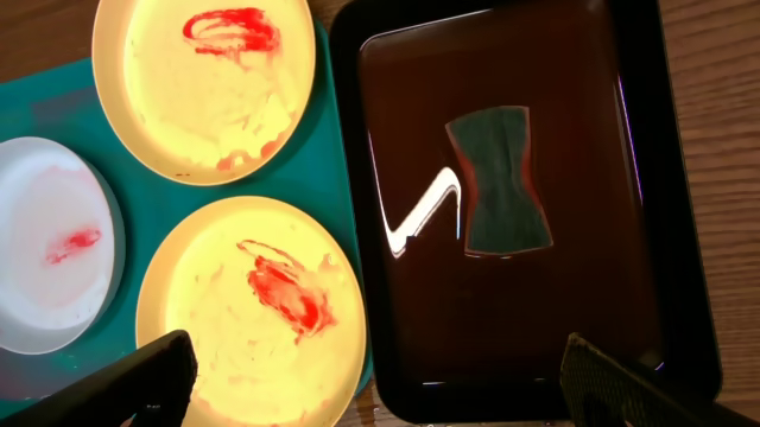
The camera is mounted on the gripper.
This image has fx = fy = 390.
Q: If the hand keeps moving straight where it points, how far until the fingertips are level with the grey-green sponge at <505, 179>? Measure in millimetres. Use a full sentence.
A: Measured along the approach axis, the fingertips are short of the grey-green sponge at <505, 179> by 172 mm.
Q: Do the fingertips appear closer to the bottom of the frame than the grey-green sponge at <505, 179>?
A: Yes.
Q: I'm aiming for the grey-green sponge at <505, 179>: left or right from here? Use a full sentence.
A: Compared with the jaws, the grey-green sponge at <505, 179> is off to the right.
